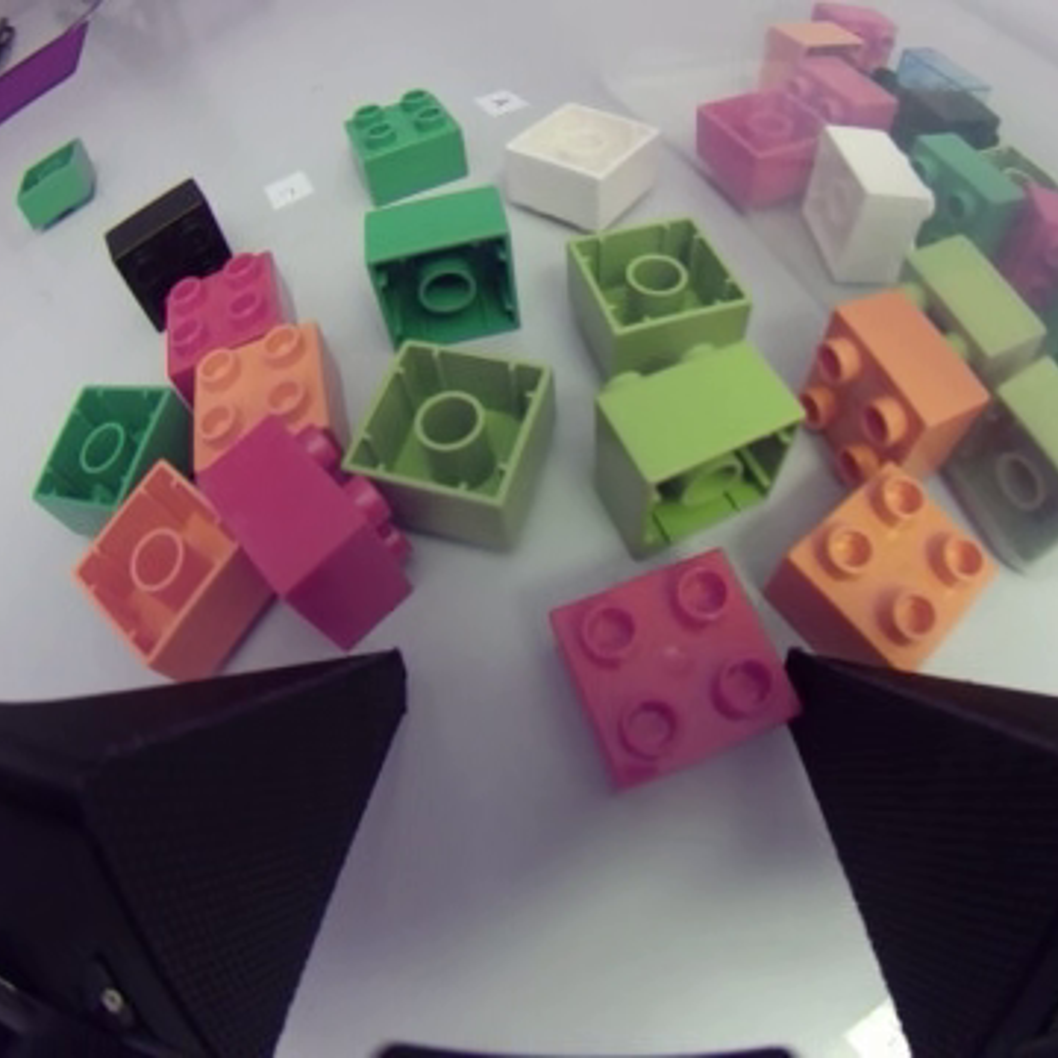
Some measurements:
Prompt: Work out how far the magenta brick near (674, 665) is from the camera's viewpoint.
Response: About 10.1 cm.

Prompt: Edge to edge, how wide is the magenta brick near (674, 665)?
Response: Best guess: 3.2 cm.

